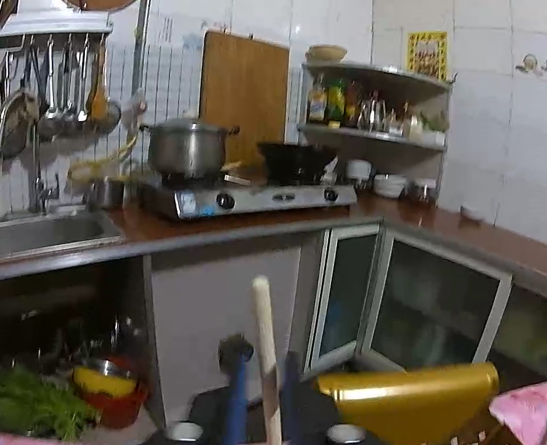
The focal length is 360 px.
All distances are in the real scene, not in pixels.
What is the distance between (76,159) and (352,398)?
124.6cm

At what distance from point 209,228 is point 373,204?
2.820 feet

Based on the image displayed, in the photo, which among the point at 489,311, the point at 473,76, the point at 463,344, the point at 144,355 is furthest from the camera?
the point at 473,76

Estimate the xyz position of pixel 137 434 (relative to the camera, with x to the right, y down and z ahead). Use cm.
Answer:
(-39.8, 60.2, 85.8)

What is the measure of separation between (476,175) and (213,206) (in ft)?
4.266

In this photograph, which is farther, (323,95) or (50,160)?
(323,95)

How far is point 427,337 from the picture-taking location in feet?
4.039

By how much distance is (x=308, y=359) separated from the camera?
1286mm

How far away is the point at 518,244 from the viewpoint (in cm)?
117.3

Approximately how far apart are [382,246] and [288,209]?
1.416 feet

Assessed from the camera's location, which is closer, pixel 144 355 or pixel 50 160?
pixel 144 355

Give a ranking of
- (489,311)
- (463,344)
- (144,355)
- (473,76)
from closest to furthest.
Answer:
(144,355) < (489,311) < (463,344) < (473,76)

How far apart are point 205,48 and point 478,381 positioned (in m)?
1.475

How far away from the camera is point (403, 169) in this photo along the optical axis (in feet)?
6.019

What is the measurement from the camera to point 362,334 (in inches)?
56.63

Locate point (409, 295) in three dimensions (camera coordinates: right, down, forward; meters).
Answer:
(0.527, 0.266, 1.296)

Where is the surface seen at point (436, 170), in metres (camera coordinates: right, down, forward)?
(0.824, -0.287, 1.698)

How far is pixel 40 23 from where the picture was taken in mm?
871

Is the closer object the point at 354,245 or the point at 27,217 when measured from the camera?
the point at 27,217

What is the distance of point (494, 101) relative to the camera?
1422 mm

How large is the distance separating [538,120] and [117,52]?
5.727 ft

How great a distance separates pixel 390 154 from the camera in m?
1.877

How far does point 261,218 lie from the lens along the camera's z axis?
1.055 m
